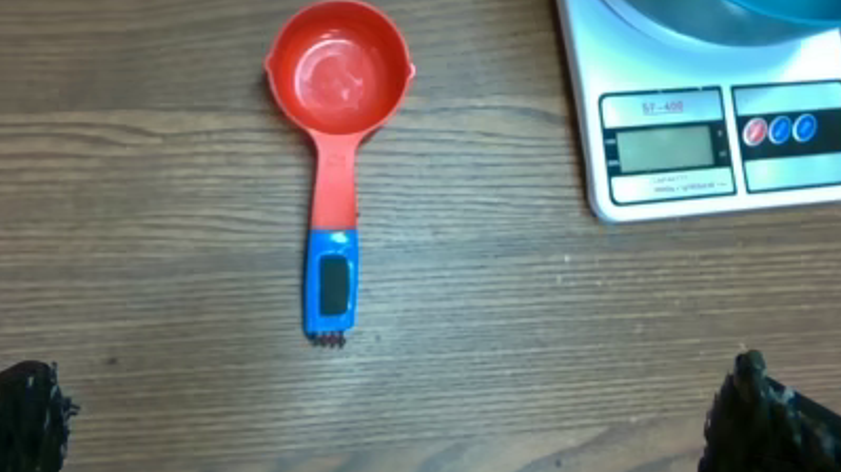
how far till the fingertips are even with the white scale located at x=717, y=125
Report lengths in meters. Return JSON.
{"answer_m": 0.245}

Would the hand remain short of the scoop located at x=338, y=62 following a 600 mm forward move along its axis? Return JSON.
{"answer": false}

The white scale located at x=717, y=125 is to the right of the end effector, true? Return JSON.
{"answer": true}

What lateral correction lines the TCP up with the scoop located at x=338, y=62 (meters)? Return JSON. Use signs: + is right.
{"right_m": -0.029}

